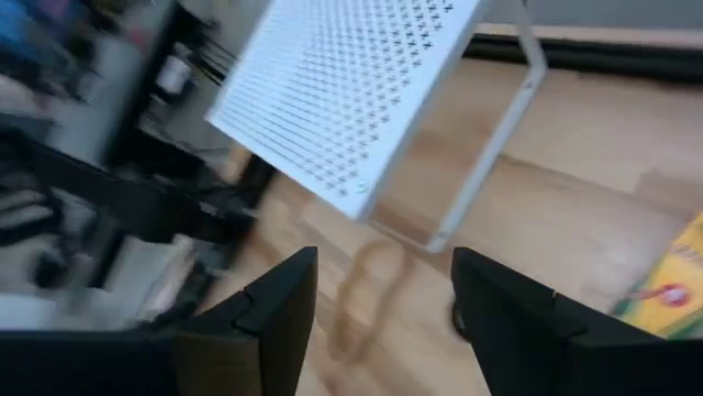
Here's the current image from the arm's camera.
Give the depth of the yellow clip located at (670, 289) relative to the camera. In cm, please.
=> 23.4
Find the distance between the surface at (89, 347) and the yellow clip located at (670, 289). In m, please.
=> 0.312
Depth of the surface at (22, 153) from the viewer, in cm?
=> 43.7
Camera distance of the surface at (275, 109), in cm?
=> 36.9
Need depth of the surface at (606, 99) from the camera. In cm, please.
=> 30.7
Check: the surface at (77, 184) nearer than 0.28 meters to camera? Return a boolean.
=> False
